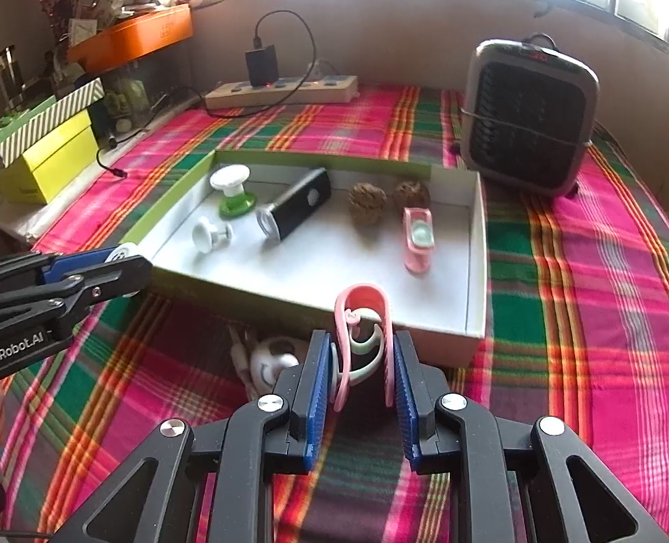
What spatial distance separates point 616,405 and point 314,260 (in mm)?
220

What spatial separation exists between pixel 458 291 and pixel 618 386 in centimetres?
12.6

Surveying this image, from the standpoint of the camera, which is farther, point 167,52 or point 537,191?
point 167,52

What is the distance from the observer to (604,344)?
15.2 cm

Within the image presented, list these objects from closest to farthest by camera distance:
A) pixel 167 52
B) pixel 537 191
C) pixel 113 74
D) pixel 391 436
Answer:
pixel 391 436
pixel 537 191
pixel 113 74
pixel 167 52

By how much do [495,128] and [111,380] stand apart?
348mm

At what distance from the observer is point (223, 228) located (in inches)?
9.43

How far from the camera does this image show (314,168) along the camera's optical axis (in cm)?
25.6

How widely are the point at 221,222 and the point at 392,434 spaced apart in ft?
0.68

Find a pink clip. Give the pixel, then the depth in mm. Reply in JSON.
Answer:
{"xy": [362, 322], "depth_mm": 122}

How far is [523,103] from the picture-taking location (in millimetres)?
203

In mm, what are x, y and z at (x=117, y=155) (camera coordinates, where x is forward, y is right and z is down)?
(421, -360, -184)

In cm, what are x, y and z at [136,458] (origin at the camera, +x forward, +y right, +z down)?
(5.6, -4.7, 4.4)

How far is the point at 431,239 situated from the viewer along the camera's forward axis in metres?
0.20

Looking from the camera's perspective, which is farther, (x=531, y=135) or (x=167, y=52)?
(x=167, y=52)

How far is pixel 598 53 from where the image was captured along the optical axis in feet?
1.00

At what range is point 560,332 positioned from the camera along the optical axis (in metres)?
0.17

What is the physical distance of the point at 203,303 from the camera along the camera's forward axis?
0.19m
